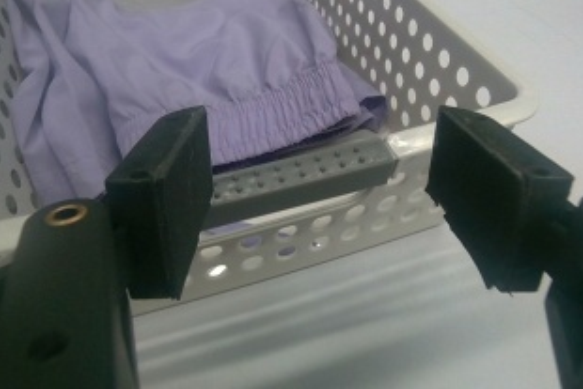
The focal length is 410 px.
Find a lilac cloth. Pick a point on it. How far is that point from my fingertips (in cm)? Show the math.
Where the fingertips would meet: at (319, 146), depth ~ 10.8 cm
Lilac cloth: at (232, 53), depth ~ 25.3 cm
Ahead = object depth - fingertip depth = 25.3 - 10.8 = 14.5 cm
Right of the fingertips ~ -4.7 cm
Down from the fingertips ~ -6.4 cm
Distance = sqrt(ahead**2 + right**2 + down**2) = sqrt(14.5**2 + (-4.7)**2 + (-6.4)**2) = 16.5 cm
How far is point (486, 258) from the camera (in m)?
0.09
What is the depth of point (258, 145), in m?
0.21
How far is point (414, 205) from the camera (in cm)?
18.1
